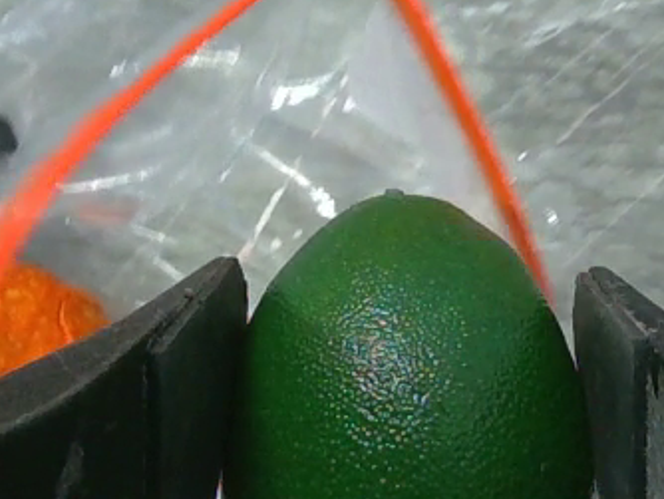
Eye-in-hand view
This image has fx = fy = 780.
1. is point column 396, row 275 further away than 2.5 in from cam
yes
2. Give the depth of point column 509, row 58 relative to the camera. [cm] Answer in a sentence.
Looking through the camera, point column 509, row 58 is about 28.0 cm away.
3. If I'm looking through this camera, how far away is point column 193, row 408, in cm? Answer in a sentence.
The distance from the camera to point column 193, row 408 is 11.8 cm.
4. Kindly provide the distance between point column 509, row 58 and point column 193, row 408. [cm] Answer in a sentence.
The segment joining point column 509, row 58 and point column 193, row 408 has a length of 20.5 cm.
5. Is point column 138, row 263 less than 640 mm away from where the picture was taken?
yes
